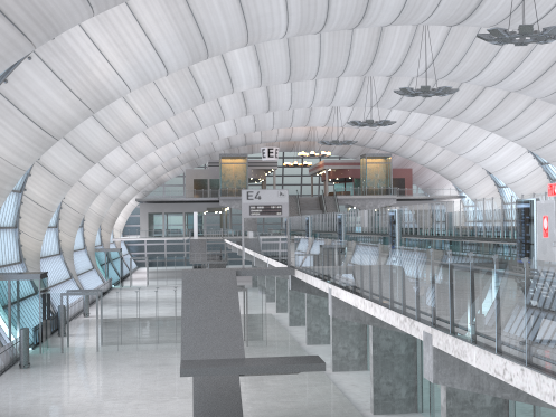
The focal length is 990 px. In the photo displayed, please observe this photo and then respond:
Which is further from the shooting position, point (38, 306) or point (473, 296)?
point (38, 306)

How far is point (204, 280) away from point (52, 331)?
2311 centimetres

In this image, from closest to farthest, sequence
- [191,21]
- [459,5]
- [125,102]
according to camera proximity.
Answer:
[191,21] → [459,5] → [125,102]

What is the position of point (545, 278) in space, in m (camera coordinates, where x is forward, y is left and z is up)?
(8.91, -2.45, -0.65)

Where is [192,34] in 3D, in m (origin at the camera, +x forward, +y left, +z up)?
(46.09, 3.85, 7.99)

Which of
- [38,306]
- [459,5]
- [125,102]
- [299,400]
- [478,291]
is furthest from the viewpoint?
[125,102]

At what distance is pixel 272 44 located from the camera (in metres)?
62.4

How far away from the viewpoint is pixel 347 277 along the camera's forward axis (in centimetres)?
2080

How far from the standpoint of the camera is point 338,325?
43.5 meters

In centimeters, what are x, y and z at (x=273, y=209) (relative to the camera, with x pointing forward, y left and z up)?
(3325, 13, -4)

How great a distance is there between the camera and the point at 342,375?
42.5 meters

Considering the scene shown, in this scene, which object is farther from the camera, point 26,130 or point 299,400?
point 26,130

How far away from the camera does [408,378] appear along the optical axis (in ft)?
110

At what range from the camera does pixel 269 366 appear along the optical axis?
24815 millimetres

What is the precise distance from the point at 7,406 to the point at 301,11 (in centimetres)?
2216

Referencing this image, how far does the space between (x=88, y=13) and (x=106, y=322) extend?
24.0 m

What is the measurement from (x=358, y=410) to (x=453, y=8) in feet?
76.0

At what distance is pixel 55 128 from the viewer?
156ft

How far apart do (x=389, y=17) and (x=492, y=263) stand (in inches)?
1601

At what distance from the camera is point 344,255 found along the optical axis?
836 inches

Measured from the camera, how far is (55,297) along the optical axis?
51.8 meters

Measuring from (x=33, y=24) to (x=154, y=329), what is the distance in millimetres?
25574

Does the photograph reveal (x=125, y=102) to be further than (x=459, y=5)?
Yes
